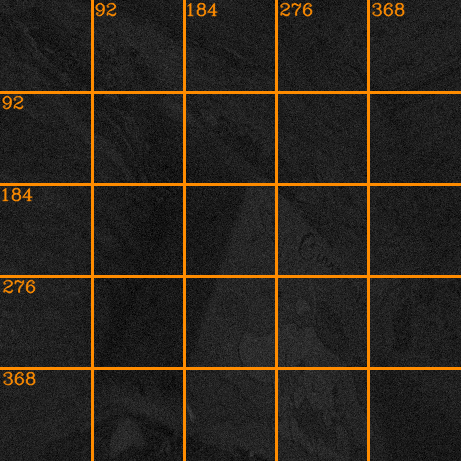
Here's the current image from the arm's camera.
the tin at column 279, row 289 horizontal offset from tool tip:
3.5 cm right.
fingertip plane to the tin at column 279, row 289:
9.6 cm.
